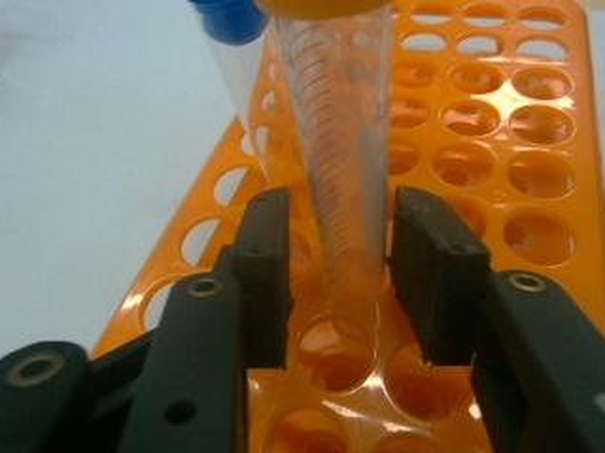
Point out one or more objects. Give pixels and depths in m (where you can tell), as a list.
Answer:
- blue-capped tube [237, 36]: 0.075 m
- orange rack [496, 142]: 0.130 m
- orange-capped clear tube [337, 142]

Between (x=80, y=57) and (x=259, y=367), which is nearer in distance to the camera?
(x=259, y=367)

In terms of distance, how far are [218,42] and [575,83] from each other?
0.424ft

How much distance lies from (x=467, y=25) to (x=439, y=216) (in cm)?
12.9

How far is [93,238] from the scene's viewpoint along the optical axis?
0.640ft

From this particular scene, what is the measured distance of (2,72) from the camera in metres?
0.296

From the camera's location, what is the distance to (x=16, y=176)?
0.750 feet

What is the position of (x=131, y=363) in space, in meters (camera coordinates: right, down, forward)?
(-0.029, 0.023, 0.069)

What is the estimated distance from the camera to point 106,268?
0.184 m

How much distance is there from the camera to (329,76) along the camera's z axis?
0.194ft

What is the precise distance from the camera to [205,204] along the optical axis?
0.433 feet

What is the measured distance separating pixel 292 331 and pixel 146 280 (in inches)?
1.81

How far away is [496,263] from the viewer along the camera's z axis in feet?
0.349

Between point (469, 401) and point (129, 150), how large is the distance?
8.28 inches

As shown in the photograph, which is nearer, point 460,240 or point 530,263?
point 460,240

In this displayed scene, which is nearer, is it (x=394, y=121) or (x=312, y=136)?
(x=312, y=136)

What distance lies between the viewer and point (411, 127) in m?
0.138

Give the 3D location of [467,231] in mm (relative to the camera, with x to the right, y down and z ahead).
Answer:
(32, 1, 78)
